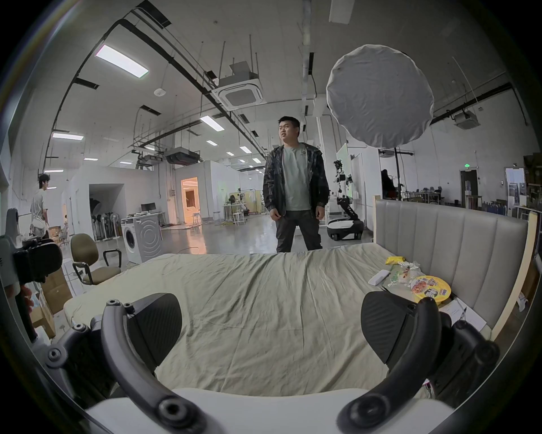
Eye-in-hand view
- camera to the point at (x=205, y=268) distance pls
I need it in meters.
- 1.010 m, roughly.
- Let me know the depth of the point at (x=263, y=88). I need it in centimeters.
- 488.5 cm.
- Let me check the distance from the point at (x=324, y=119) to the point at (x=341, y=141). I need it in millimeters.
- Just about 1138 mm.
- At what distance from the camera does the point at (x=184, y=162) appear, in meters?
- Maybe 6.711 m.
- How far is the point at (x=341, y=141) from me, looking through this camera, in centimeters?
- Close to 554.4 cm.
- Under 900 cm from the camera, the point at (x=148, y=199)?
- yep
